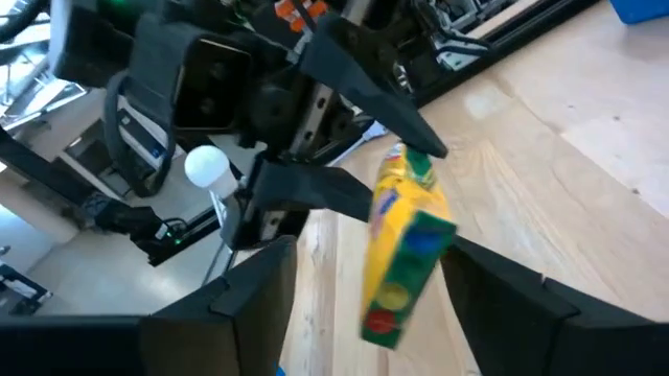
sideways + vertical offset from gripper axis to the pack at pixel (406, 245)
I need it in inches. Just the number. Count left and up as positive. [-0.3, +0.5]
